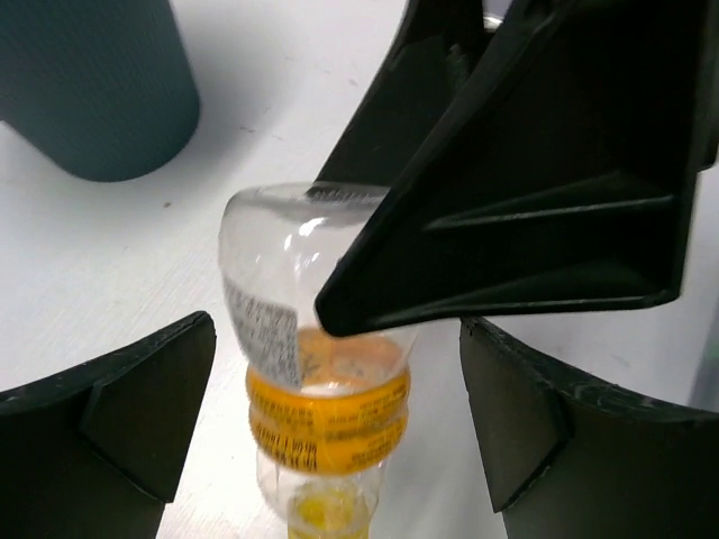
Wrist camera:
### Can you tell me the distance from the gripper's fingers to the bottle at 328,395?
Roughly 0.035 m

